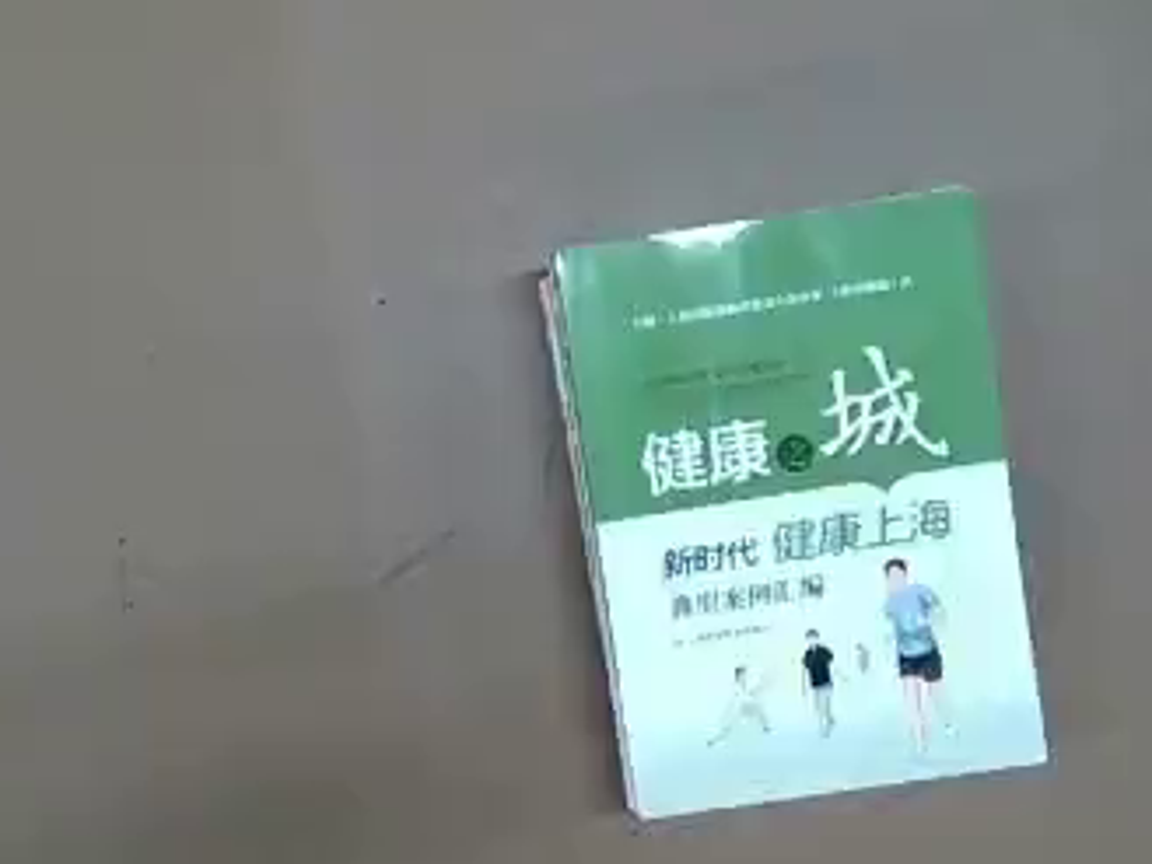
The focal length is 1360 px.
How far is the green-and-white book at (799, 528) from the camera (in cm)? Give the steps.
Actual span ~ 23.8 cm
Endpoints: (756, 222), (837, 790)
Span in the image = sqrt((837 - 756)**2 + (790 - 222)**2) = 574 px
Depth = focal length * actual span / span in the image = 1360 * 23.8 / 574 = 56.4 cm
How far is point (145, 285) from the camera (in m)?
0.594
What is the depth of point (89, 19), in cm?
58.7
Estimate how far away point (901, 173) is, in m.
0.592
